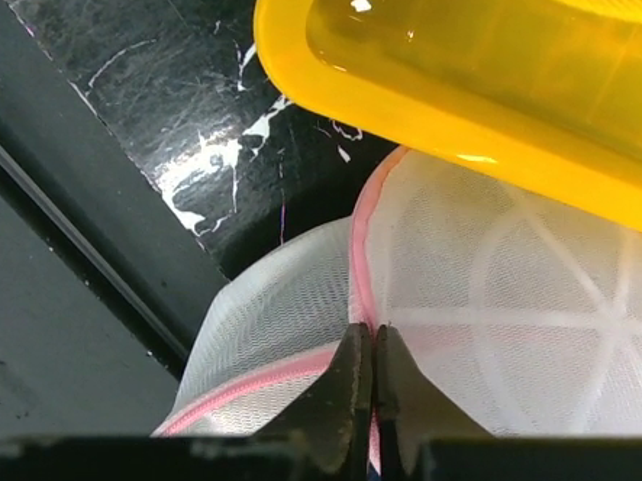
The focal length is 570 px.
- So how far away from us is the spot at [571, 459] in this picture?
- The spot at [571, 459] sits about 1.2 inches away.
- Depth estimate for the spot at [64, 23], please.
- Close to 7.4 inches.
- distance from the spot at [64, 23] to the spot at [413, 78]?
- Somewhere around 4.3 inches.
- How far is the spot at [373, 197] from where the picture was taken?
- About 6.7 inches from the camera.
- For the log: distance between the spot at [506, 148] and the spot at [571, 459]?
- Looks like 4.9 inches.
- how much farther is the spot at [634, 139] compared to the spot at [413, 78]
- Around 1.2 inches, I think.
